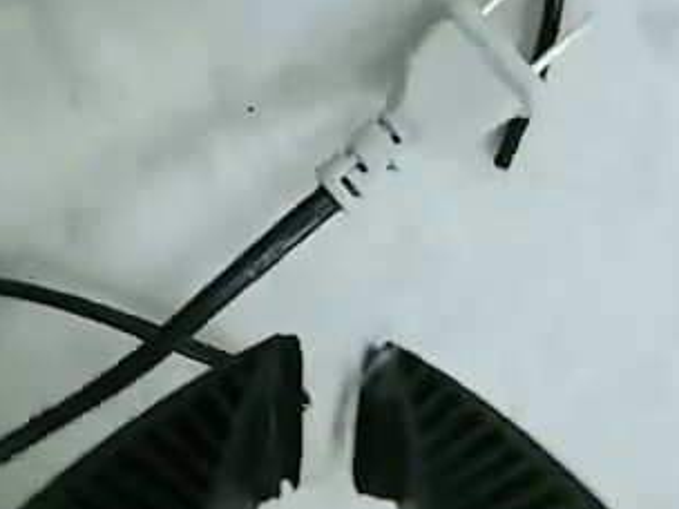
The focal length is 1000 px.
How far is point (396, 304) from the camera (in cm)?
20.5
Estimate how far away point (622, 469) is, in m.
0.224
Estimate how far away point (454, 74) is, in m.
0.177
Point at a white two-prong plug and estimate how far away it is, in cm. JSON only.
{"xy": [467, 85], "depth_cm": 17.8}
